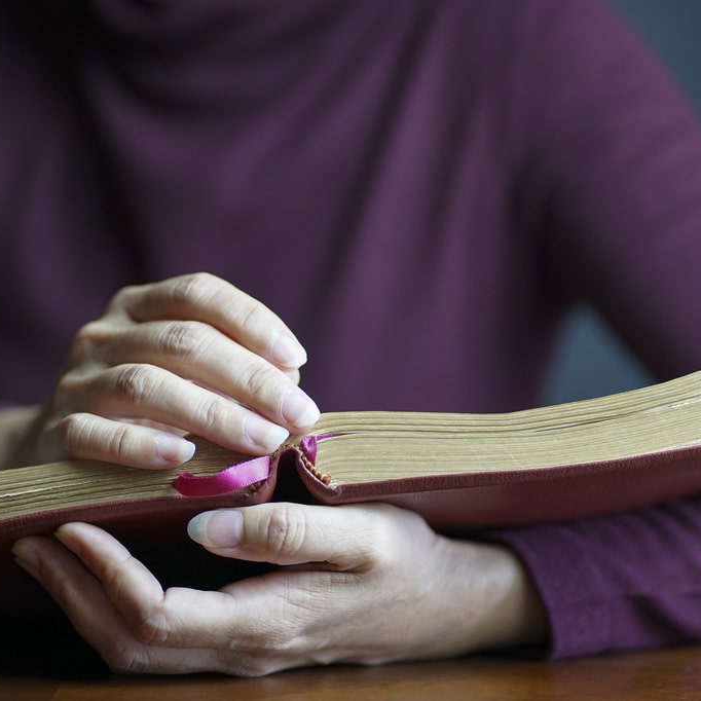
Hey, how wide's the pink ribbon bookmark in mm?
Answer: 7mm
depth of the pink ribbon bookmark
(in mm)
Answer: 456mm
